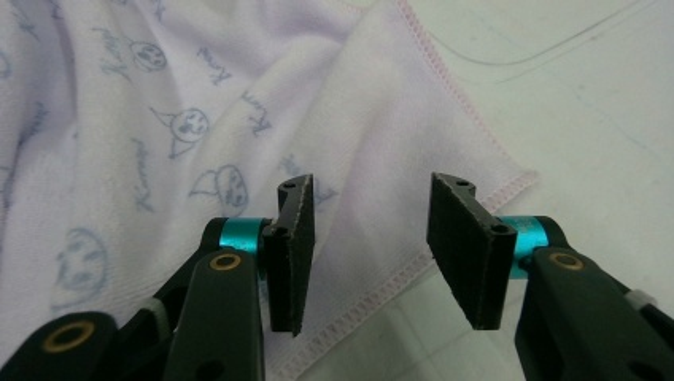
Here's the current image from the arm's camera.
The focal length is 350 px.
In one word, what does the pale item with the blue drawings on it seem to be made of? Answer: Fabric
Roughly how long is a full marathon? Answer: About 42 kilometres (26 miles).
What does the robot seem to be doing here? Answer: It seems to be moving its open gripper in to grasp the corner of a cloth.
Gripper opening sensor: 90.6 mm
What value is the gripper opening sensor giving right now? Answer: The gripper opening sensor reads 90.6 mm.
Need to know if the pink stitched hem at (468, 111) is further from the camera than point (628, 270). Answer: yep
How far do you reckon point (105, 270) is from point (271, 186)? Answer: Close to 5.7 cm.
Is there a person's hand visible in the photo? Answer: No, there isn't.
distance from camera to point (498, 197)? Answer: The camera is 10.9 cm from point (498, 197).
